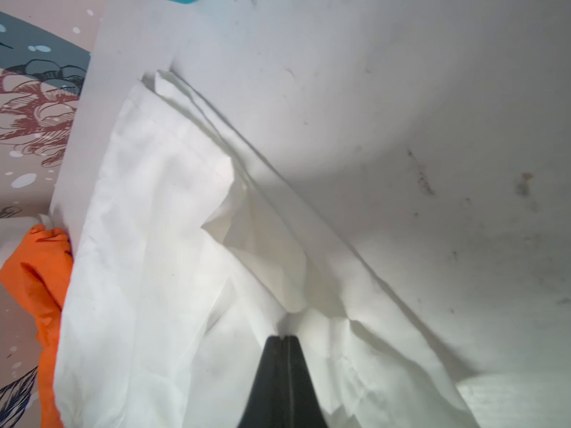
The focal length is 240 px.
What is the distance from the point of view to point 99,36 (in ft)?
1.05

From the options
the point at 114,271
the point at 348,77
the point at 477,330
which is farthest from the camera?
the point at 114,271

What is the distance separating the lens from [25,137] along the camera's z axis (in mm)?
427

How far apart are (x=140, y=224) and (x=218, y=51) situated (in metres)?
0.18

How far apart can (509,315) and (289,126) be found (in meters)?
0.13

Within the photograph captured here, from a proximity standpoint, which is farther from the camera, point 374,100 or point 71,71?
point 71,71

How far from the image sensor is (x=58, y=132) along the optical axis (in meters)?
0.44

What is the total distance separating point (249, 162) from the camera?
16.7 cm

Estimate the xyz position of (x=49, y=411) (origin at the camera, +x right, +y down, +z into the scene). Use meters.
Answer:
(-0.461, 0.359, 0.459)

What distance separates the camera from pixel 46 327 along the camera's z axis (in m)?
0.47

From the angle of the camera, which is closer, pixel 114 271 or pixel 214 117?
pixel 214 117

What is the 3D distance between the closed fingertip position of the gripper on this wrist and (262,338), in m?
0.04

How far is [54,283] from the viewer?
1.485 ft

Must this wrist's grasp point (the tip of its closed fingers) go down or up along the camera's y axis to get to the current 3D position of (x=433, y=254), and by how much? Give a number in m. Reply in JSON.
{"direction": "up", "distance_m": 0.033}

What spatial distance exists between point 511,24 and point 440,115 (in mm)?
34

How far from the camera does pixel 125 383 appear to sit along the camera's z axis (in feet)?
0.90

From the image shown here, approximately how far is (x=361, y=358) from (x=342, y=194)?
84 mm

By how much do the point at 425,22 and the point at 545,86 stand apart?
5.1cm

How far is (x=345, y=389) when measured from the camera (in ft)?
0.45

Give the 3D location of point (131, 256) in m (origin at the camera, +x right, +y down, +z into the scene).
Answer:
(-0.173, 0.044, 0.266)

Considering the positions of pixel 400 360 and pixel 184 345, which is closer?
pixel 400 360

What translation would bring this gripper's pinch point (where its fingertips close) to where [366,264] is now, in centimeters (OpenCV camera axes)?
(4.4, -2.5, 3.1)

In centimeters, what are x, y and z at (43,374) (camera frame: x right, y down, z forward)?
(-49.9, 30.8, 48.2)

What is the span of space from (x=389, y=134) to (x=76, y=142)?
509 mm

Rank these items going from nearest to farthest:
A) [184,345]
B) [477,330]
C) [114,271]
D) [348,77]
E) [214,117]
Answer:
1. [477,330]
2. [348,77]
3. [214,117]
4. [184,345]
5. [114,271]

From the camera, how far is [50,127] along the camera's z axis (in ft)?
1.41

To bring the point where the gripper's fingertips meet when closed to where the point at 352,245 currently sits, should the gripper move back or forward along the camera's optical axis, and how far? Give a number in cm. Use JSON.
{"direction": "forward", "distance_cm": 3.5}
